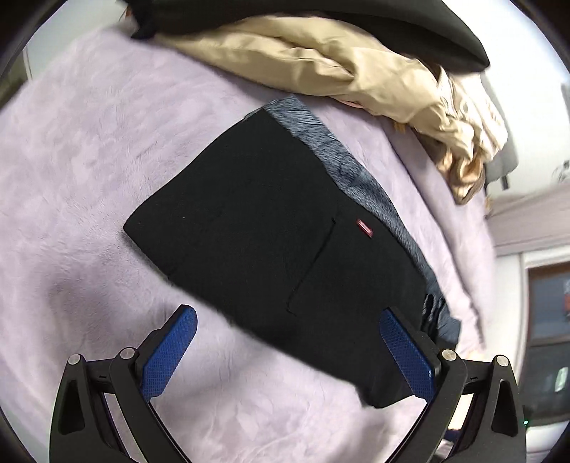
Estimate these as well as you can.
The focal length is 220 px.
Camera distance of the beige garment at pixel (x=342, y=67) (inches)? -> around 6.0 inches
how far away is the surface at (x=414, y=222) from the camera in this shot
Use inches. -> around 11.8 inches
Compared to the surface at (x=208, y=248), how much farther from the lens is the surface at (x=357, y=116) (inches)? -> around 4.9 inches
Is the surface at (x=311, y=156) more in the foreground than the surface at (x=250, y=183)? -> no
